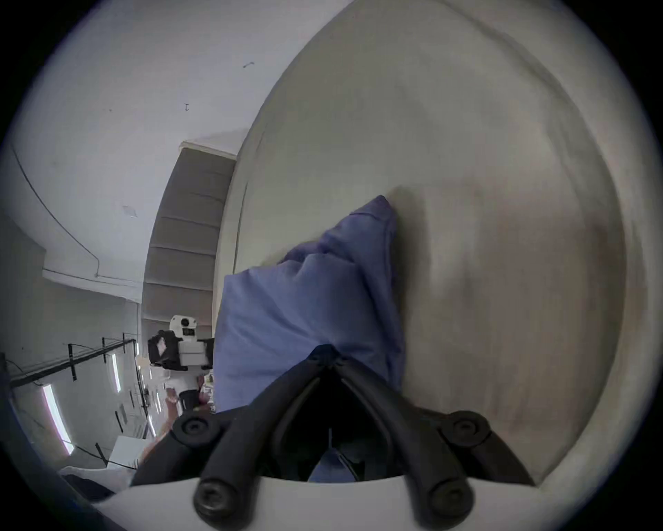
Input: I'm trying to figure out if the point at (269, 226) or the point at (247, 212) is closer to the camera. Which? Tell me briefly.
Output: That would be the point at (269, 226).
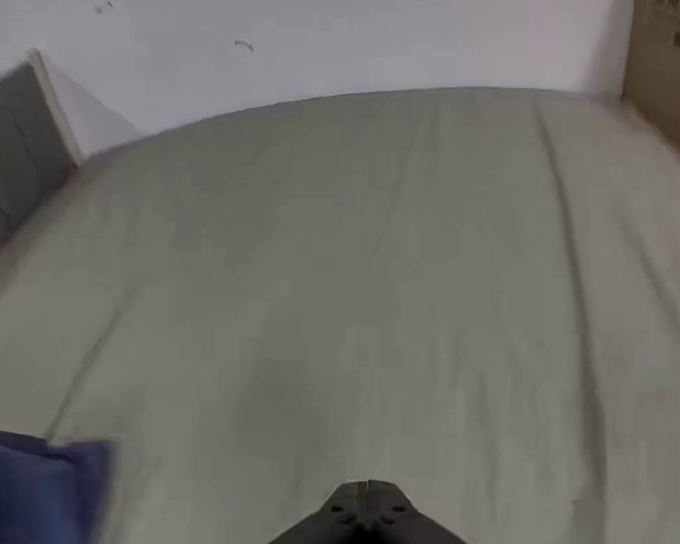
Input: I'm trying to figure out if the point at (73, 364) or the point at (547, 2) is closer to the camera. Which? Tell me briefly.
Output: That would be the point at (73, 364).
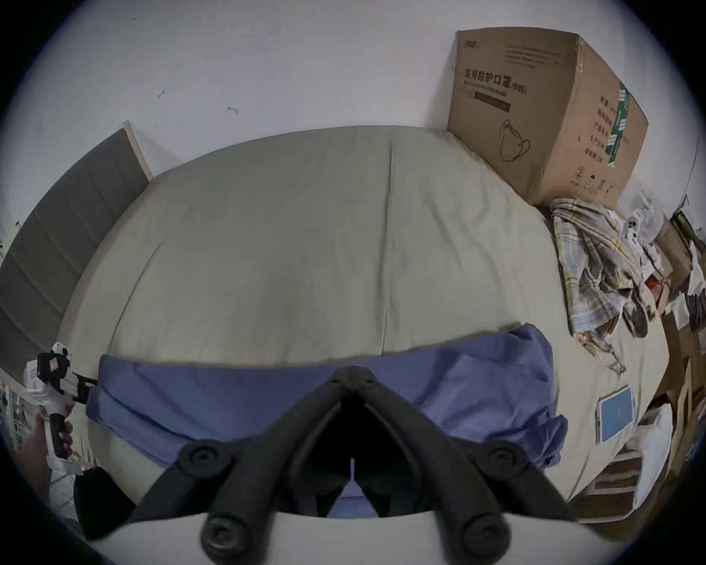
Input: I'm trying to figure out if the point at (201, 413) or the point at (177, 331) is closer to the camera. Which? Tell me briefly.
Output: That would be the point at (201, 413).
